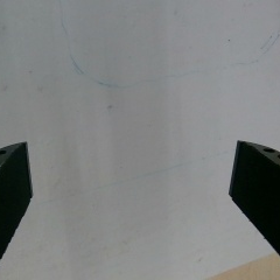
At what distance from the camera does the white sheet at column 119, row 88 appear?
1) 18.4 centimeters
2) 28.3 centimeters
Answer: 1) 18.4 centimeters
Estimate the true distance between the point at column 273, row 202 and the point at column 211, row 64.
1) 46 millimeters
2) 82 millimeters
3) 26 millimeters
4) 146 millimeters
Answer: 4) 146 millimeters
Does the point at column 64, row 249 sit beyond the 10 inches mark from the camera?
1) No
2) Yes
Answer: 1) No
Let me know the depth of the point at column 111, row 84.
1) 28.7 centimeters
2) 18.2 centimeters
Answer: 2) 18.2 centimeters
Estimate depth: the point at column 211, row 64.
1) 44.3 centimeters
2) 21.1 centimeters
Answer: 2) 21.1 centimeters
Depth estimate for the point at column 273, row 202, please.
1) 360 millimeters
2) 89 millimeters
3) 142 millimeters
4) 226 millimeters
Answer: 2) 89 millimeters
